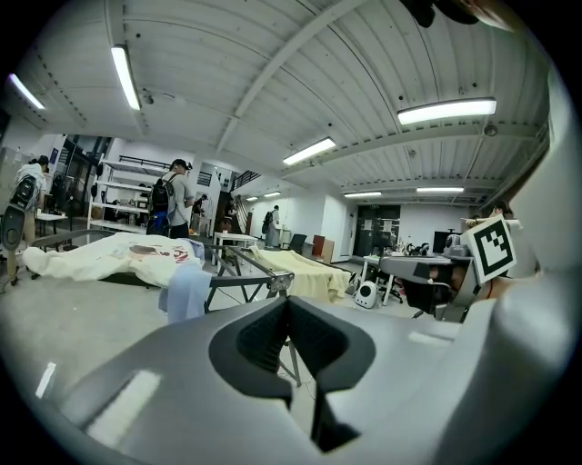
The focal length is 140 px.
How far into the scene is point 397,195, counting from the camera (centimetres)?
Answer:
~373.3 centimetres
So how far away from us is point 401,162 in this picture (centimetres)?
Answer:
~234.6 centimetres
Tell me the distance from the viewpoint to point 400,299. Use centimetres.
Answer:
~195.1 centimetres
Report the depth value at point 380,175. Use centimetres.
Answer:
~323.4 centimetres
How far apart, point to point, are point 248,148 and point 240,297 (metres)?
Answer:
~3.265 metres
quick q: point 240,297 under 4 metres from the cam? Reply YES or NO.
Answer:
YES
